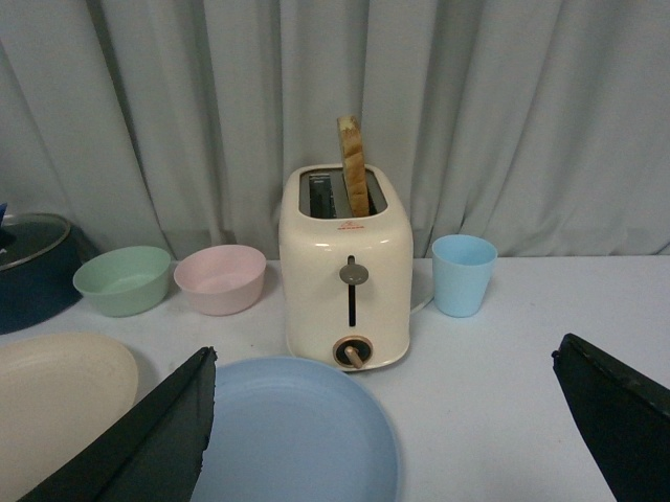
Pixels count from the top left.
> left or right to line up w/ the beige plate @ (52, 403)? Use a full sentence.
For alignment with the beige plate @ (52, 403), the direction of travel is left.
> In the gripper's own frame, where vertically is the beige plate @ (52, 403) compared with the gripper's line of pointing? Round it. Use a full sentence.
From the hand camera's perspective, the beige plate @ (52, 403) is offset from the gripper centerline by 10 inches down.
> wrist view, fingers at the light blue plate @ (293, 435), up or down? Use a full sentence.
In my own camera frame, to point at the light blue plate @ (293, 435) I have to go down.
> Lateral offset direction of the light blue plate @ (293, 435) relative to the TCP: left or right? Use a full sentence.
To reach the light blue plate @ (293, 435), the hand has to go left.
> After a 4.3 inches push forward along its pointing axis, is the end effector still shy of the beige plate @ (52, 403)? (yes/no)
Yes.
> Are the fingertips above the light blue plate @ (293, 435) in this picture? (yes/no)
Yes.
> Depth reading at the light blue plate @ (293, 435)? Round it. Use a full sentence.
The range from the camera to the light blue plate @ (293, 435) is 15 inches.
